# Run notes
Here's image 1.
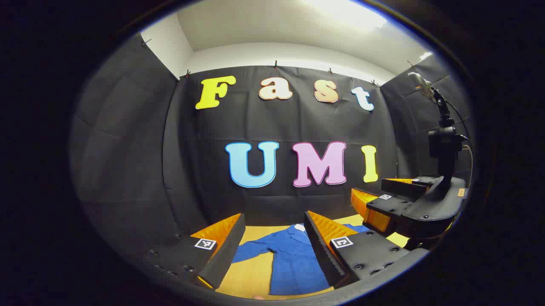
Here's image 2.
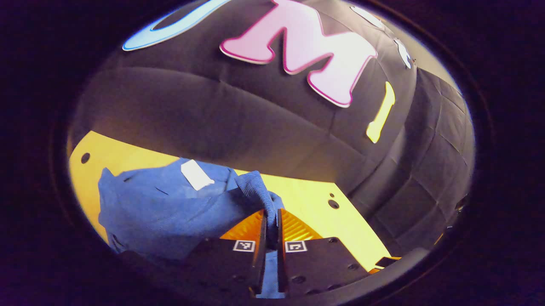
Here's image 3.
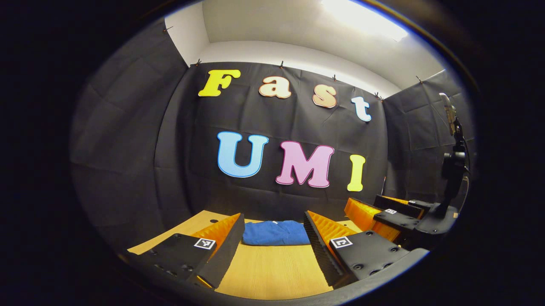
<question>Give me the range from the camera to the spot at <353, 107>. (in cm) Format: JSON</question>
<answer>{"estimate_cm": 87.7}</answer>
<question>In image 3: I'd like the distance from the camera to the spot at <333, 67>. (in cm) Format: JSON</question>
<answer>{"estimate_cm": 94.8}</answer>
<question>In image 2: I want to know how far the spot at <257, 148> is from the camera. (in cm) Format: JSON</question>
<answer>{"estimate_cm": 34.3}</answer>
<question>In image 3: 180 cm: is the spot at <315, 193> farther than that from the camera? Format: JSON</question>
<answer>{"estimate": false}</answer>
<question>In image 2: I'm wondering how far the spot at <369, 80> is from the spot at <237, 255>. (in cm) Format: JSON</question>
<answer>{"estimate_cm": 47.4}</answer>
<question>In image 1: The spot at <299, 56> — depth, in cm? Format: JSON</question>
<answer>{"estimate_cm": 89.8}</answer>
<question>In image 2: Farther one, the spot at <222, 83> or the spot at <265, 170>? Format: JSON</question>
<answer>{"estimate": "spot at <265, 170>"}</answer>
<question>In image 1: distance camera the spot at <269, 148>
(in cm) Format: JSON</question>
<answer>{"estimate_cm": 82.4}</answer>
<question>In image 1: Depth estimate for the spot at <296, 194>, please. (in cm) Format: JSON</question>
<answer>{"estimate_cm": 81.8}</answer>
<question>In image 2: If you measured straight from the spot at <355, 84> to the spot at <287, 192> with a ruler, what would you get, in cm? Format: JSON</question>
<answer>{"estimate_cm": 40.7}</answer>
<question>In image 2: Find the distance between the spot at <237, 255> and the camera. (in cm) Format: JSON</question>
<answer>{"estimate_cm": 5.4}</answer>
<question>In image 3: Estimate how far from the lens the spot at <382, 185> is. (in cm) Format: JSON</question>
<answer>{"estimate_cm": 85.0}</answer>
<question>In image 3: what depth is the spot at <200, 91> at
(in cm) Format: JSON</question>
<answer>{"estimate_cm": 83.2}</answer>
